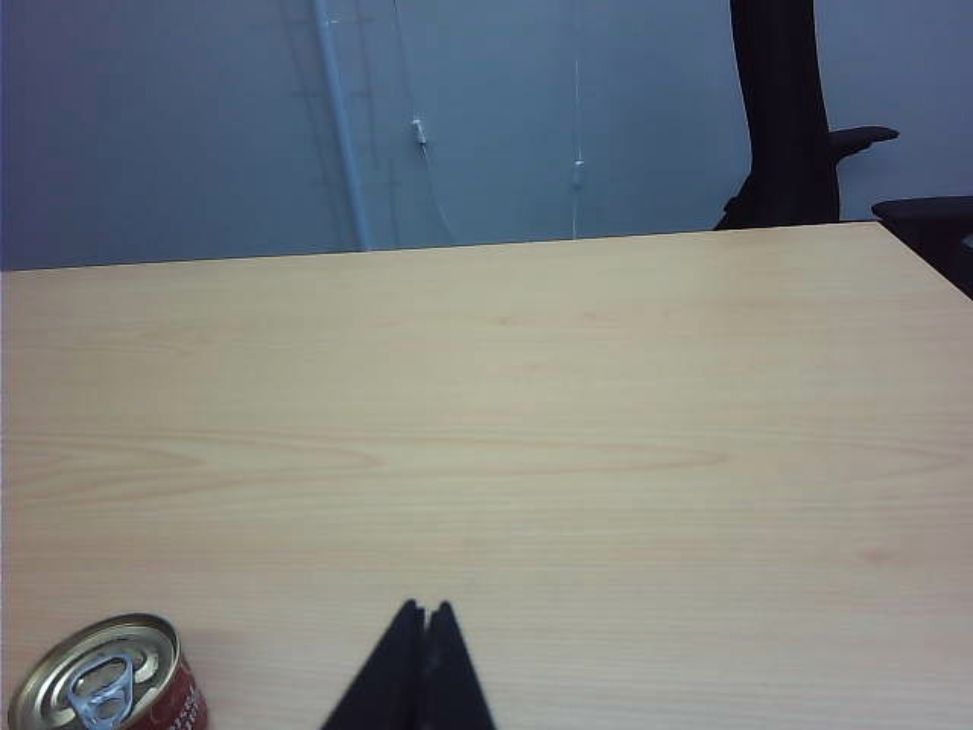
Operator: To aim at the silver pull-tab lid at (96, 689), where should the TCP go, across and up or down? Spell it out.
Robot: Thirteen centimetres left, then fourteen centimetres down
Operator: Looking at this photo, what's the depth of the silver pull-tab lid at (96, 689)? Spell it out.
Robot: Twenty-four centimetres
